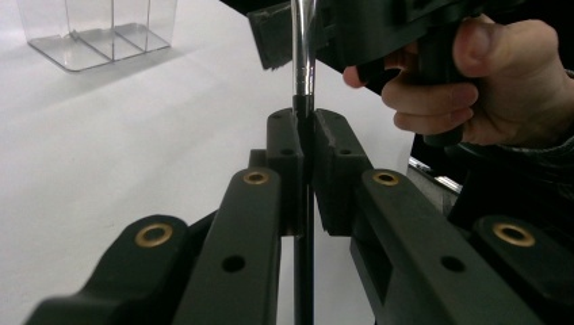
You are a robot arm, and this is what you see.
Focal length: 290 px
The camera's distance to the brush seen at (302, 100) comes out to 95 mm.
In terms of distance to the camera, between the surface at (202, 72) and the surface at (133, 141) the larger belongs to the surface at (202, 72).
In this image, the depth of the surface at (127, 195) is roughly 204 mm.
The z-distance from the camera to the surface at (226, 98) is 328 mm.
